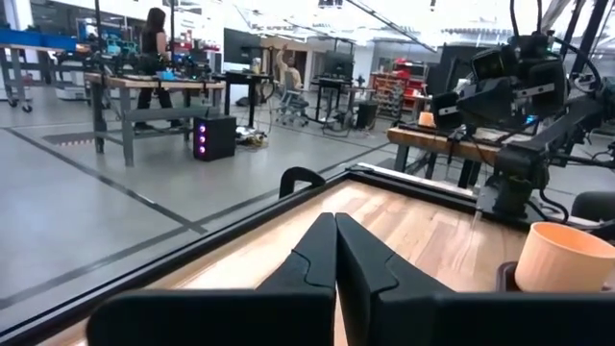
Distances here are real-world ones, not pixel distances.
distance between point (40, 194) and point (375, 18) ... 5.00 m
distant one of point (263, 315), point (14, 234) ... point (14, 234)
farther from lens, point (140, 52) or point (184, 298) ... point (140, 52)
